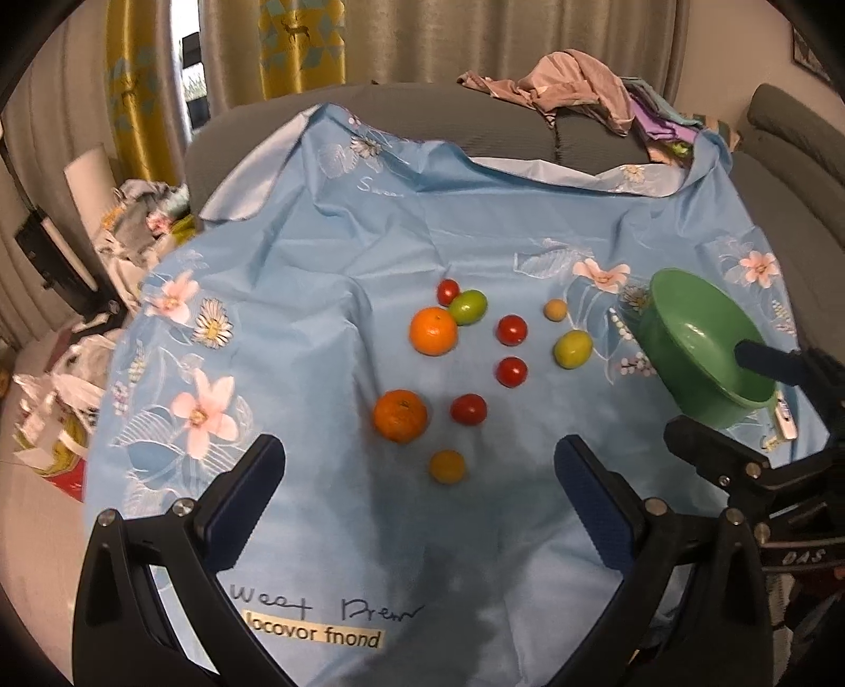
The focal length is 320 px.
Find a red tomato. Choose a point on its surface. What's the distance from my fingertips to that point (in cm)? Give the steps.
Where the fingertips would meet: at (423, 430), depth ≈ 13.1 cm
Red tomato: at (468, 409), depth ≈ 25.2 cm
Ahead = object depth - fingertip depth = 25.2 - 13.1 = 12.1 cm
Right of the fingertips ≈ 3.6 cm
Down from the fingertips ≈ 1.6 cm
Total distance = sqrt(ahead^2 + right^2 + down^2) = sqrt(12.1^2 + 3.6^2 + 1.6^2) = 12.7 cm
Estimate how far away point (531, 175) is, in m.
0.551
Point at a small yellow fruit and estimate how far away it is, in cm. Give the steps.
Position in the image: (447, 466)
Opposite edges: (429, 467), (465, 467)
Span in the image = 465 - 429 = 36 px
Real span ≈ 2.6 cm
Depth = focal length * real span / span in the image = 320 * 2.6 / 36 = 23.1 cm
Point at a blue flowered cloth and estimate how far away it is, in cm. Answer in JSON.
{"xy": [374, 573], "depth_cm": 17.6}
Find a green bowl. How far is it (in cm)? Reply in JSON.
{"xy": [691, 327], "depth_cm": 32.8}
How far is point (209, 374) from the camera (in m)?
0.271
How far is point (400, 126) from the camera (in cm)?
47.7
